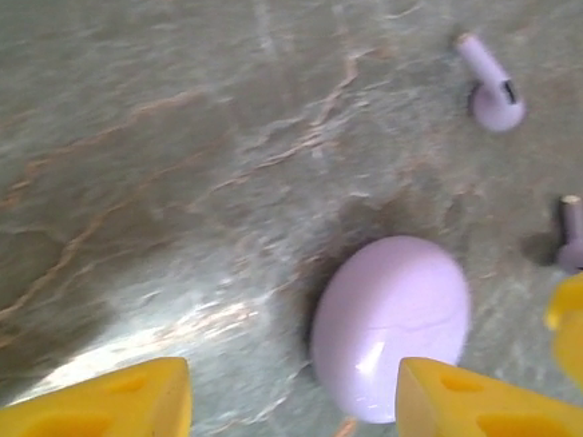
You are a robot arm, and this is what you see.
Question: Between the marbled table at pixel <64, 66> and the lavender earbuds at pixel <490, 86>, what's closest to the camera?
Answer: marbled table

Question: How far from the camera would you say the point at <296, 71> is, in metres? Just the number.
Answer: 0.118

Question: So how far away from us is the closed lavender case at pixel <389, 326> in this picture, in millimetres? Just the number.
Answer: 126

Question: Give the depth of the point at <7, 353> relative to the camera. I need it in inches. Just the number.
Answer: 3.7

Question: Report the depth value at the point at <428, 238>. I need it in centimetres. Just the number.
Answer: 16.1

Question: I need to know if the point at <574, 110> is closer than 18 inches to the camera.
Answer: yes

